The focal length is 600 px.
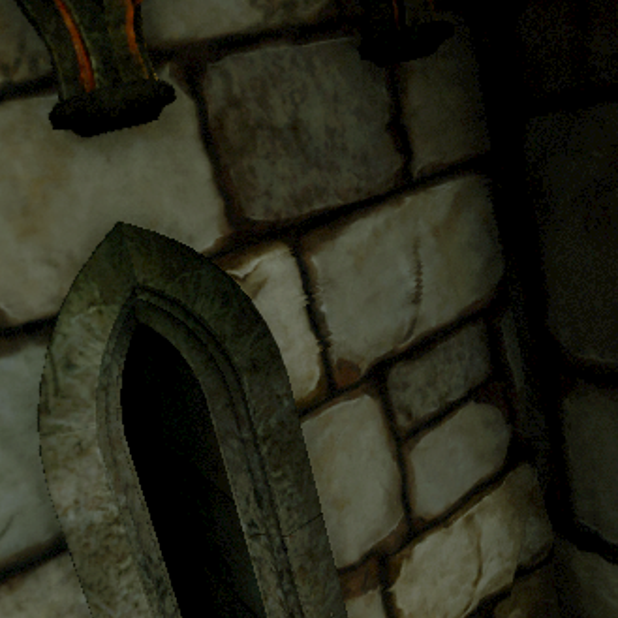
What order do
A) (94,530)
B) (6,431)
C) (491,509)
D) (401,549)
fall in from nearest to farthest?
1. (6,431)
2. (94,530)
3. (401,549)
4. (491,509)

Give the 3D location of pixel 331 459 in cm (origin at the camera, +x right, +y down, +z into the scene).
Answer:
(3, 25, 107)

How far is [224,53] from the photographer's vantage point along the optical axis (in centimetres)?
85

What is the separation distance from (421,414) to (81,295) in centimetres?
69

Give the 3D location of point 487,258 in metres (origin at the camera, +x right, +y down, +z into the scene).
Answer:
(0.34, -0.11, 1.24)

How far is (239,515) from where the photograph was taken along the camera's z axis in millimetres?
1018

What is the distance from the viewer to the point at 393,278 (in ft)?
3.62

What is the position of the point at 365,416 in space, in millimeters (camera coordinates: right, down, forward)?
(92, 184, 1108)

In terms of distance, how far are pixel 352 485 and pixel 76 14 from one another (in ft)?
2.84

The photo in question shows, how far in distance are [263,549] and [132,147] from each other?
70 cm

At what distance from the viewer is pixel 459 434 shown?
1.26 metres

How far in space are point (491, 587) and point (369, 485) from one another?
462 mm

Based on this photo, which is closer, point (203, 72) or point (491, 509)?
point (203, 72)

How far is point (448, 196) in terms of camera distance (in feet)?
3.80

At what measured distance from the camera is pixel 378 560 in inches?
46.6

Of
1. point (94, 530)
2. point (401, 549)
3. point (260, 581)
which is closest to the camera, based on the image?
point (94, 530)

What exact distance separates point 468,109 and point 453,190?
0.16 metres

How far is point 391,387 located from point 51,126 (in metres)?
0.74

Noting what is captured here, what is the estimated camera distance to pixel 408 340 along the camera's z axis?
1.14 m

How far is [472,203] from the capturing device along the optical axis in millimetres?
1199

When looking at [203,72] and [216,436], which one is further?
[216,436]

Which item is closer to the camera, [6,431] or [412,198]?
[6,431]

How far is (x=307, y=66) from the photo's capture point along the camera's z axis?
0.93 meters
